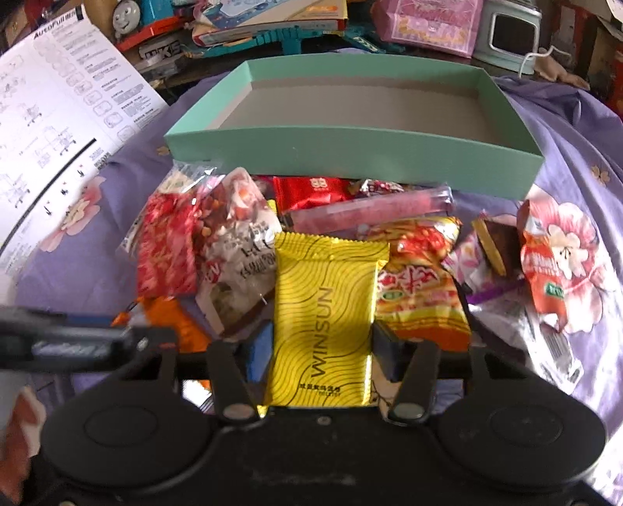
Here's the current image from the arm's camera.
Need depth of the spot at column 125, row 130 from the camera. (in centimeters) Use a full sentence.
The range from the camera to the spot at column 125, row 130 is 45.8 cm.
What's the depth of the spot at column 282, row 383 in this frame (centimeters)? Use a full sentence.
The spot at column 282, row 383 sits 12.6 cm from the camera.
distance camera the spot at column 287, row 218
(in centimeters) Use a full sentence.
From the viewpoint of this photo, the spot at column 287, row 218 is 23.2 cm away.
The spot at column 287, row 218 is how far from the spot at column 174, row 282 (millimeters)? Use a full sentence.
The real-world distance between the spot at column 174, row 282 and the spot at column 287, row 218 is approximately 104 mm.
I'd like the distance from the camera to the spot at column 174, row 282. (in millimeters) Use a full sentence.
Relative to the camera, the spot at column 174, row 282 sits at a depth of 199 mm.
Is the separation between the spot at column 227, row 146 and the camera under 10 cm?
no
